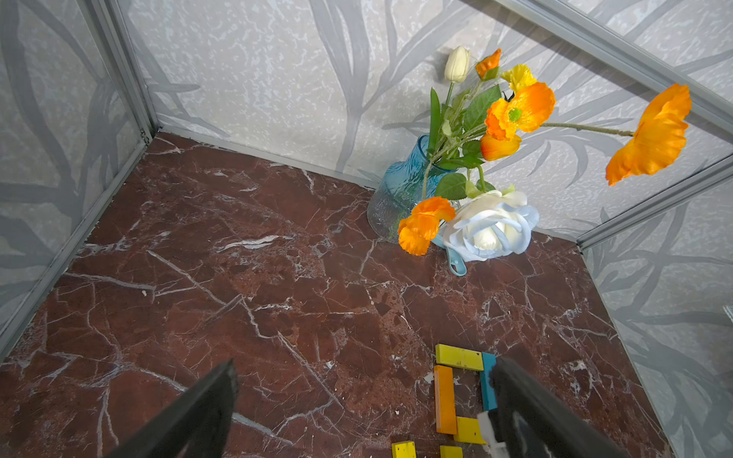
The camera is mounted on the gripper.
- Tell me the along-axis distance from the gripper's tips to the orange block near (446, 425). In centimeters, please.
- About 16.0cm along the axis.
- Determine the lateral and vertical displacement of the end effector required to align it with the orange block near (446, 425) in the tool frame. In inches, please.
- You'd move 5.0in right and 13.5in down.
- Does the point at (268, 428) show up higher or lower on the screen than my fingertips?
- In the picture, the point at (268, 428) appears lower than the fingertips.
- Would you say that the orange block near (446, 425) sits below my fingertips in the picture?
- Yes.
